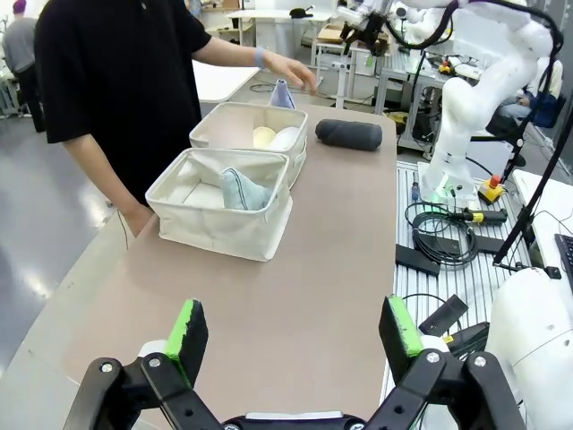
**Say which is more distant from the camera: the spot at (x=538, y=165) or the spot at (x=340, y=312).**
The spot at (x=538, y=165)

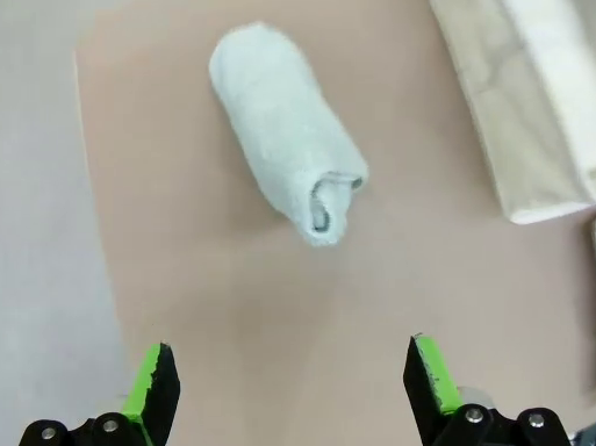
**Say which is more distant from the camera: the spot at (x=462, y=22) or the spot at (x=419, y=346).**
The spot at (x=462, y=22)

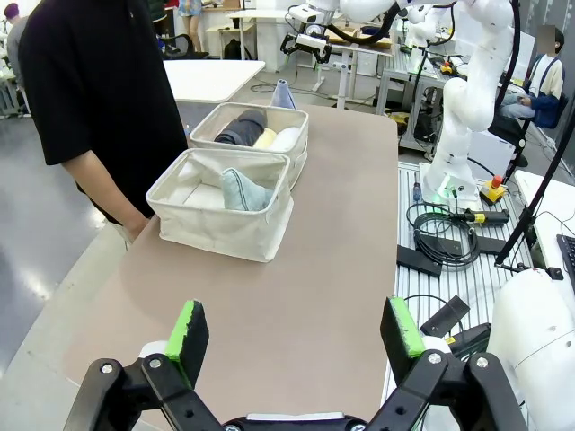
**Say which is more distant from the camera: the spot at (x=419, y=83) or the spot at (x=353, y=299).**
The spot at (x=419, y=83)

